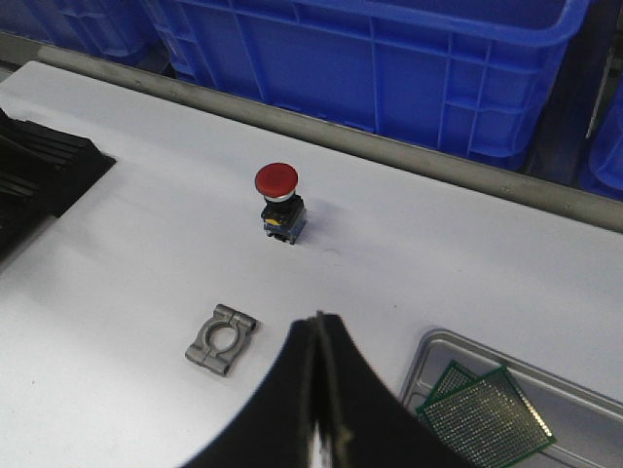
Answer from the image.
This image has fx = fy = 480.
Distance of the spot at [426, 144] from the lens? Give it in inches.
Its depth is about 18.5 inches.
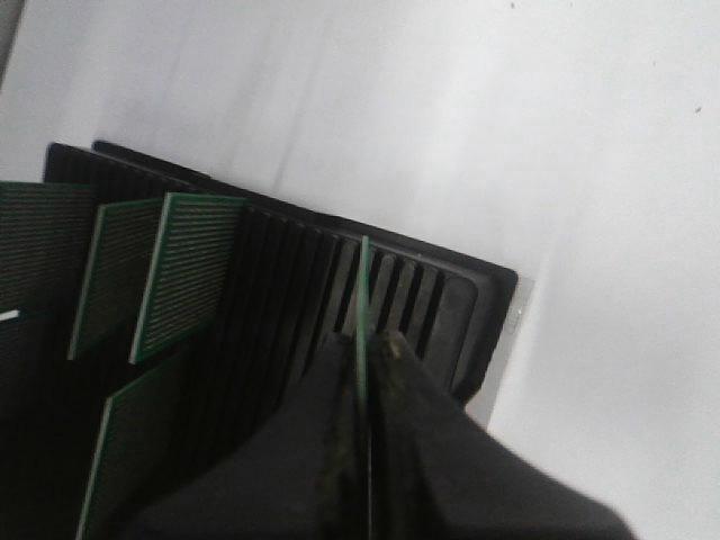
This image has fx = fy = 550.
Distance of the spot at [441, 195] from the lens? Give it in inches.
Its depth is about 10.2 inches.
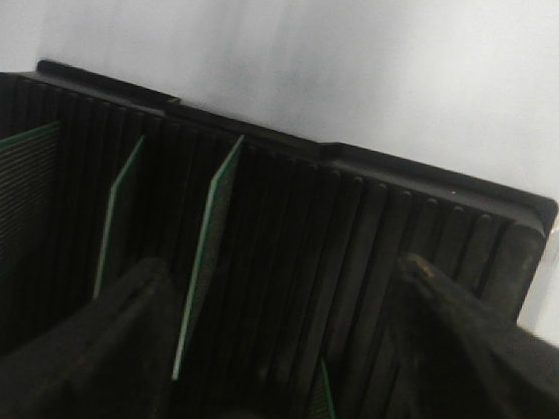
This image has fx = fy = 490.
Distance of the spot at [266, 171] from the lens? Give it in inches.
Its depth is about 7.9 inches.
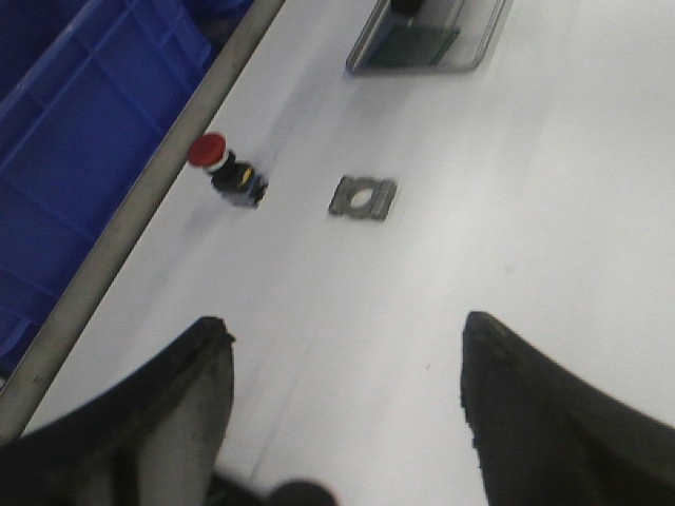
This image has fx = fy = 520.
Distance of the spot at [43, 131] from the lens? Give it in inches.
Its depth is about 17.3 inches.
